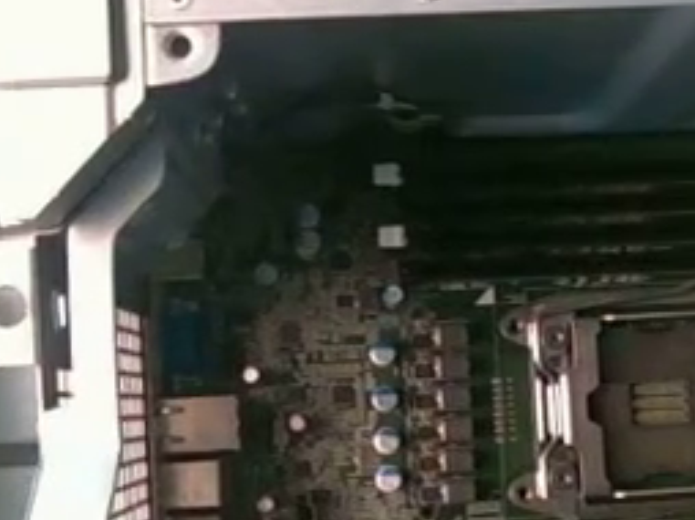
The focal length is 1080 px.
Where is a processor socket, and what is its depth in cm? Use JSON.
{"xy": [663, 390], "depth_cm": 36.2}
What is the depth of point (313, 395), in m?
0.36
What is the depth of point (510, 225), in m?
0.36
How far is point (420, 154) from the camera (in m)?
0.36
